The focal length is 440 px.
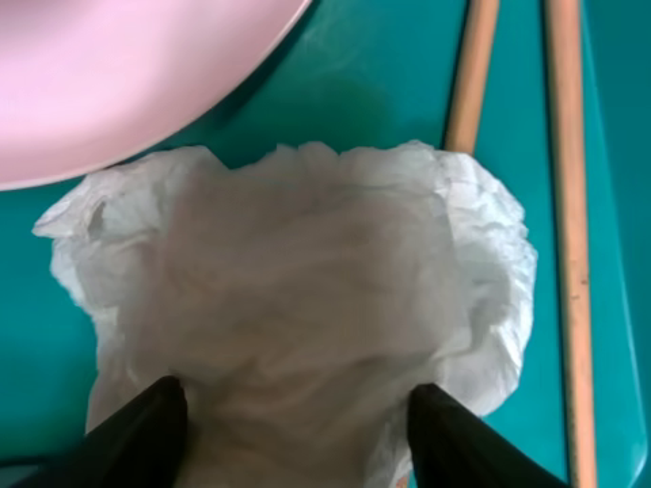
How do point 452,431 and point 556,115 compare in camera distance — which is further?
point 556,115

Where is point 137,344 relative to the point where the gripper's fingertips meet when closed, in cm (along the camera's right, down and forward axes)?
(-3.5, -1.2, 0.1)

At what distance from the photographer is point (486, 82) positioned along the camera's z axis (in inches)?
4.63

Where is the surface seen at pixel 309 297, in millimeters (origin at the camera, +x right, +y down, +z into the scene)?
(-3, 11, 92)

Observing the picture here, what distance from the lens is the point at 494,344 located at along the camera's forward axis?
104mm

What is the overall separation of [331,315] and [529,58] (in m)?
0.09

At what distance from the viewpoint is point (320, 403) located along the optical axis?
8.8 cm

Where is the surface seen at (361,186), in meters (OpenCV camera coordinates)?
(0.008, -0.013, 0.101)

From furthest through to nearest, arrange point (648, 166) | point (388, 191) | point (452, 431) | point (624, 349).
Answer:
1. point (624, 349)
2. point (648, 166)
3. point (388, 191)
4. point (452, 431)

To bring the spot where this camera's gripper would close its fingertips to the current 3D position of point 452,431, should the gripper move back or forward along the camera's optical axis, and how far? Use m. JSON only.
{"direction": "back", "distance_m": 0.022}

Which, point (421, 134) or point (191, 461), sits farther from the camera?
point (421, 134)

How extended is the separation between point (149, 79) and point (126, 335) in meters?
0.06

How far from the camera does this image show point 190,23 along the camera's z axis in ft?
0.31

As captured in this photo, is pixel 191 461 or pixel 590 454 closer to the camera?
pixel 191 461

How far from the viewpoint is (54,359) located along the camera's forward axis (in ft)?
0.42

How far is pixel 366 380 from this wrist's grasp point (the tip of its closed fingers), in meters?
0.02

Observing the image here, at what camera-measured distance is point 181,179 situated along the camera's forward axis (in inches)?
3.92

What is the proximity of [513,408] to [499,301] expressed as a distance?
0.06 metres

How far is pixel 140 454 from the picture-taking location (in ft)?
0.22

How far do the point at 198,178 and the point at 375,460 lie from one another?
2.82 inches

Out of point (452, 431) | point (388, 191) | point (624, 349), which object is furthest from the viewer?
point (624, 349)

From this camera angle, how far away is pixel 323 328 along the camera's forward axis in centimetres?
9.1

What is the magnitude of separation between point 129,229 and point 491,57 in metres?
0.10

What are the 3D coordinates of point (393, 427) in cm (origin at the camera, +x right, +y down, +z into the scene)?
(1.4, 3.7, 9.0)

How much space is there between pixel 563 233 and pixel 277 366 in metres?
0.09

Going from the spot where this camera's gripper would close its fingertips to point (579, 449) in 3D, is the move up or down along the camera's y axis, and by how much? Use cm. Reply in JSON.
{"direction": "down", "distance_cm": 3.4}

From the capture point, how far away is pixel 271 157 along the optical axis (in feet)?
0.34
